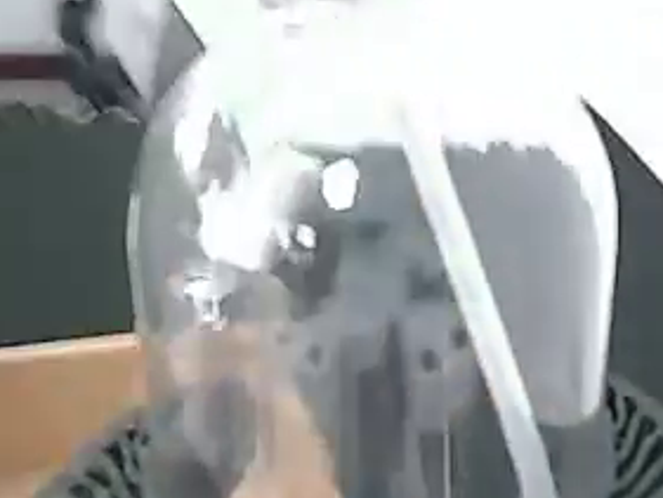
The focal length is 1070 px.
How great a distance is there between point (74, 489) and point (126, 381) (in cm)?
25.8

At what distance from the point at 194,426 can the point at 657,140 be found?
566 mm

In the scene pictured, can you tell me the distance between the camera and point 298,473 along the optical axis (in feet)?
0.33

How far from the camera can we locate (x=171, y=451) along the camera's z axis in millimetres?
103

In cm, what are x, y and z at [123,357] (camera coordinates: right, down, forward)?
(-6.5, 3.4, 35.1)

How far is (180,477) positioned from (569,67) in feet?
2.04

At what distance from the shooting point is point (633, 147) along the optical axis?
64.0cm

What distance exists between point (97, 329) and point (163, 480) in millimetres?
324

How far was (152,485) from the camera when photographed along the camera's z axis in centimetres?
10.5

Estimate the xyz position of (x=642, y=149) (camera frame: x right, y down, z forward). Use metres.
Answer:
(0.189, -0.060, 0.635)

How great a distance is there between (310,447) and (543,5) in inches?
25.43

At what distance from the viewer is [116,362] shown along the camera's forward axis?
0.35 metres

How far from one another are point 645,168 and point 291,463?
49.8 centimetres

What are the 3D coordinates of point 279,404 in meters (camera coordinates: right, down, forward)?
(-0.005, 0.014, 0.098)

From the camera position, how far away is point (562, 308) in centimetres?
9.9

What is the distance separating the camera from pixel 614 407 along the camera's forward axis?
0.11 metres

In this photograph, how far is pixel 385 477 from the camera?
9.9 centimetres

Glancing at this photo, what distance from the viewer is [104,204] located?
1.578 ft
